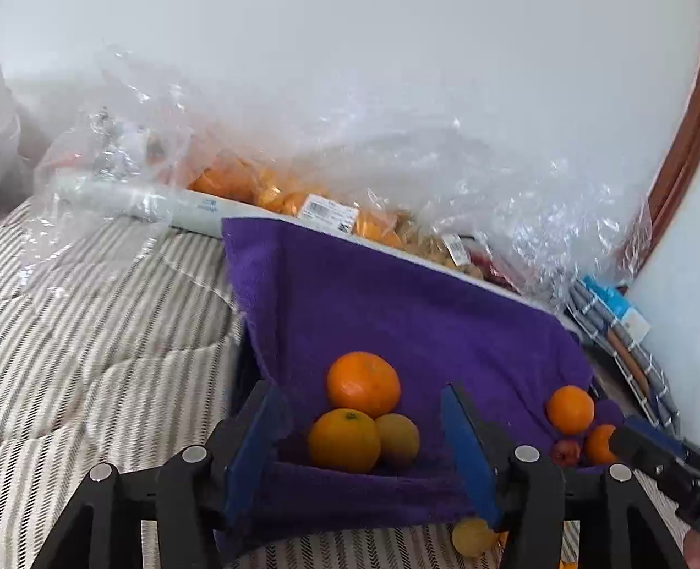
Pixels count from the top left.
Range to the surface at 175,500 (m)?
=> about 0.054 m
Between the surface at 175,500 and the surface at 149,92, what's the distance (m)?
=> about 0.230 m
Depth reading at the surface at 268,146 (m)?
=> about 0.367 m
